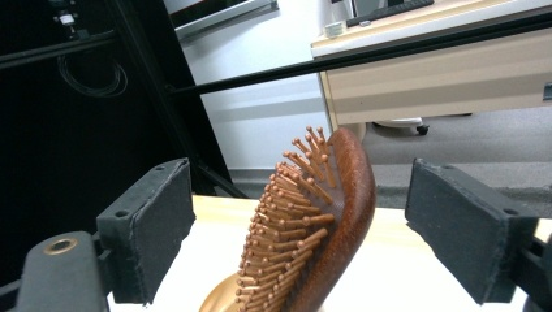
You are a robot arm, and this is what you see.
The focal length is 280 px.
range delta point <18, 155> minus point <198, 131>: -49 centimeters.
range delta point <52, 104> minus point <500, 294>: 106 centimeters.
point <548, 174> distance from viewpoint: 117 centimeters.
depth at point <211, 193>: 162 centimeters.
